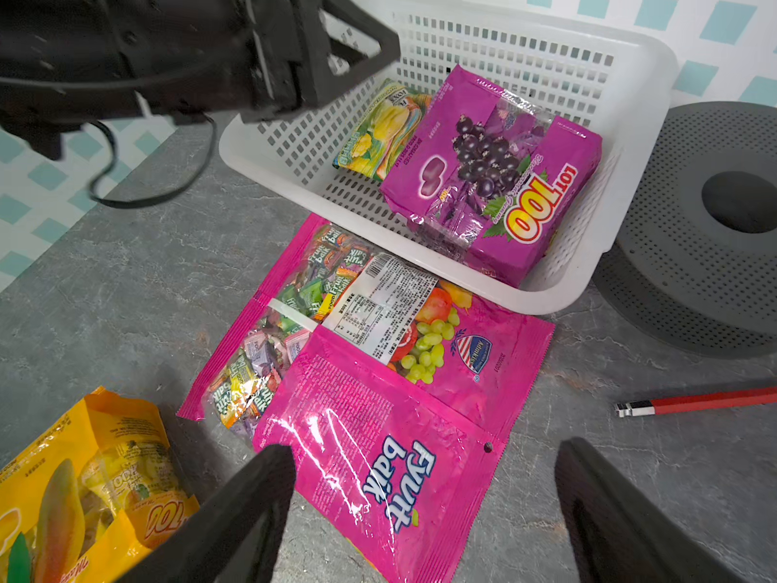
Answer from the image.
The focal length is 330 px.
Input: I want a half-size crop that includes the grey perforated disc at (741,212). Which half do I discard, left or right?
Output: left
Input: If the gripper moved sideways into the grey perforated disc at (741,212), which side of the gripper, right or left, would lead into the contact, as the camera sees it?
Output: right
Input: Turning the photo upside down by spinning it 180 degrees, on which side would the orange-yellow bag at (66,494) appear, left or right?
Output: right
